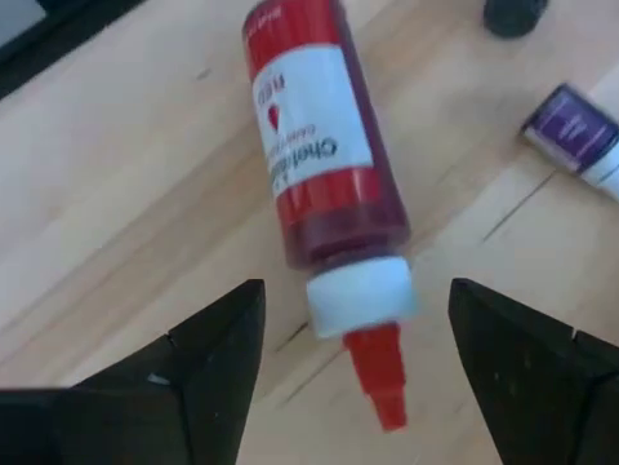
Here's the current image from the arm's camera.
the red food coloring bottle near [323, 182] in-plane end effector correction	Left 0.01 metres / up 0.03 metres
the purple bottle near [593, 134] in-plane end effector correction	Right 0.07 metres / up 0.04 metres
gripper approach distance the purple bottle near [593, 134]	0.03 metres
